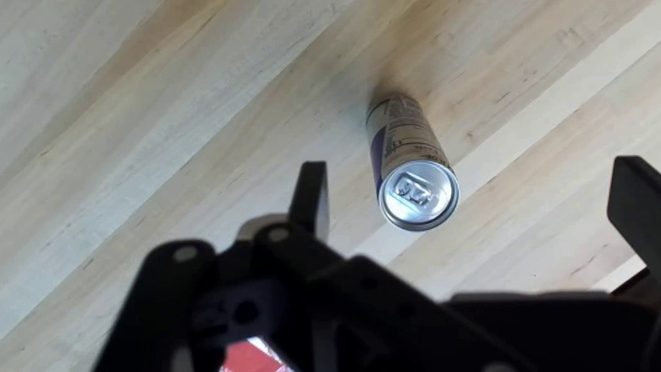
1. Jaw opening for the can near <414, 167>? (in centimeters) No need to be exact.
5cm.
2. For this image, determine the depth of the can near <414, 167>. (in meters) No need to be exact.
0.33m.
